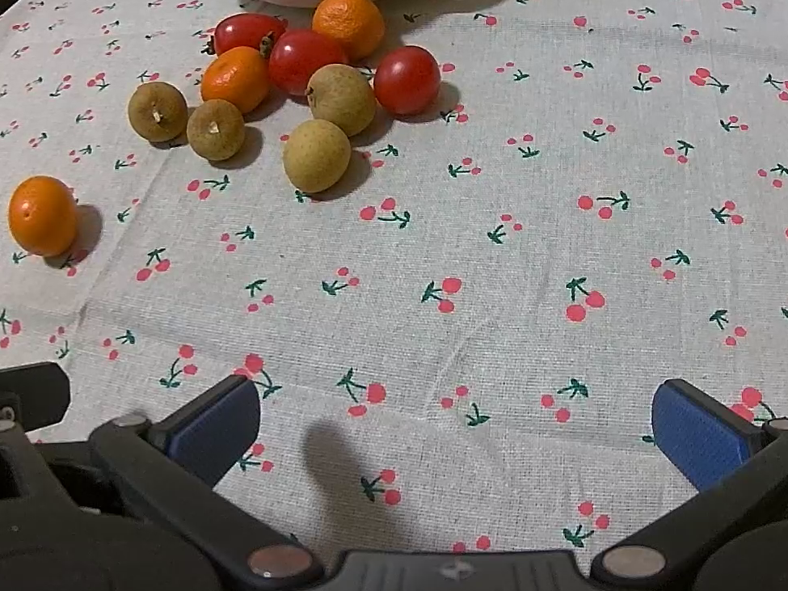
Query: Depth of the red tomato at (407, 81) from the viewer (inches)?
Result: 9.4
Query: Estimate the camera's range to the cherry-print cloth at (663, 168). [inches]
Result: 8.9
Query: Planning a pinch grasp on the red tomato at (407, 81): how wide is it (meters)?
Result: 0.029
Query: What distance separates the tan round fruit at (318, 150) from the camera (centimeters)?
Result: 21.9
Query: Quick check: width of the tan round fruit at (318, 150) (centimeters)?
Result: 2.8
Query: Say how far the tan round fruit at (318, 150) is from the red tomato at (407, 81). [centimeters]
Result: 4.9
